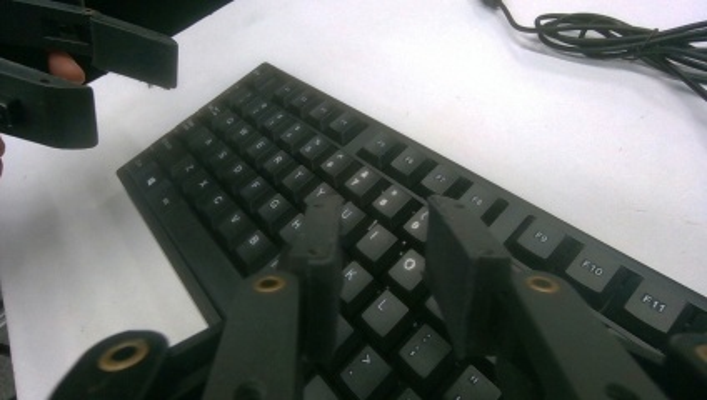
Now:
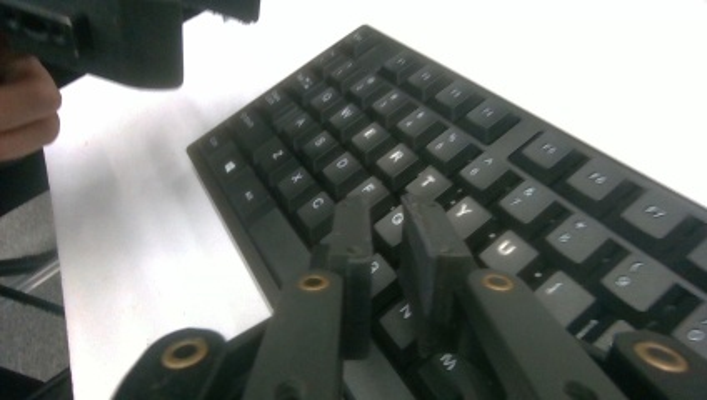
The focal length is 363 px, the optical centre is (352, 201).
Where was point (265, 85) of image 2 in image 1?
[187, 116]
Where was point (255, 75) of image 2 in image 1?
[179, 108]
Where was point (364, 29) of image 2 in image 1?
[263, 66]
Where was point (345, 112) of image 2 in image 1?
[243, 130]
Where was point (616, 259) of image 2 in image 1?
[415, 211]
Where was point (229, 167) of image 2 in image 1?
[150, 181]
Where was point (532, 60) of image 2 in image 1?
[393, 82]
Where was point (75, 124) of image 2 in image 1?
[13, 162]
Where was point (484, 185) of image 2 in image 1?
[336, 173]
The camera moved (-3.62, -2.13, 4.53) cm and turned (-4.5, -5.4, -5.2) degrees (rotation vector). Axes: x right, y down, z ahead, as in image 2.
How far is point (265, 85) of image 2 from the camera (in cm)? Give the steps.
Match in image 1: (187, 116)
Lens distortion: small
Without the rotation = (187, 116) rotated by (4.5, 5.4, 5.2) degrees = (233, 76)
Parallax in x = 233 − 265 = -32 px
Pixels from centre = 233 − 352 = -119 px
Depth = (focal length × move right − pixels from centre × move ahead) ÷ parallax = (363 × (-3.62) − (-119) × 4.53) ÷ (-32) = (-1314.06 − (-539.07)) ÷ (-32) = -774.99 ÷ (-32) = 24.2 cm
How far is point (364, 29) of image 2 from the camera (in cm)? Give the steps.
Match in image 1: (263, 66)
Lens distortion: small
Without the rotation = (263, 66) rotated by (4.5, 5.4, 5.2) degrees = (310, 29)
Parallax in x = 310 − 364 = -54 px
Pixels from centre = 310 − 352 = -42 px
Depth = (focal length × move right − pixels from centre × move ahead) ÷ parallax = (363 × (-3.62) − (-42) × 4.53) ÷ (-54) = (-1314.06 − (-190.26)) ÷ (-54) = -1123.8 ÷ (-54) = 20.8 cm
